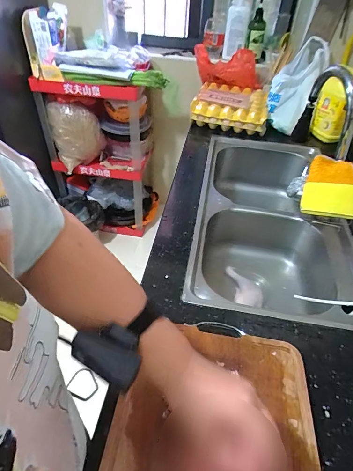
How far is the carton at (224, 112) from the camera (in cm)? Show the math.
Opposite edges: (190, 104), (267, 115)
Real size ≈ 32.8 cm
Size in the image = √((267 − 190)² + (115 − 104)²) = 78 px
Focal length ≈ 300 px
Distance from the camera = focal length × real size ÷ size in the image = 300 × 32.8 ÷ 78 = 126.2 cm
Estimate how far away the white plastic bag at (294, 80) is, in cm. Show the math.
Opposite edges: (320, 37), (272, 126)
Real size ≈ 39.4 cm
Size in the image = √((320 − 272)² + (126 − 37)²) = 101 px
Distance from the camera = focal length × real size ÷ size in the image = 300 × 39.4 ÷ 101 = 117.0 cm
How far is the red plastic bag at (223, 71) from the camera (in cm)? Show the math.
Opposite edges: (195, 46), (260, 87)
Real size ≈ 33.7 cm
Size in the image = √((260 − 195)² + (87 − 46)²) = 77 px
Distance from the camera = focal length × real size ÷ size in the image = 300 × 33.7 ÷ 77 = 131.3 cm
